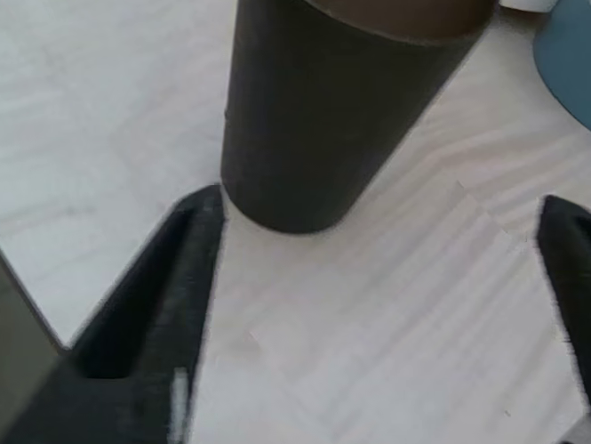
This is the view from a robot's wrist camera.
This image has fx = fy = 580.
### Checking: how far is the spot at pixel (439, 183) from my camera right now in centimetres?
28 centimetres

### How far into the scene is the spot at pixel (346, 78), counting from the camera in centimetres?
16 centimetres

### How much more depth does the spot at pixel (421, 237) have than the spot at pixel (405, 439) in centimetres?
5 centimetres

### Depth to the spot at pixel (356, 273), please. Use centimetres.
25 centimetres

### What's the depth to the spot at pixel (212, 159) in centimetres?
26 centimetres

### Estimate the distance from the camera to the spot at pixel (501, 83). Use centimetres.
34 centimetres

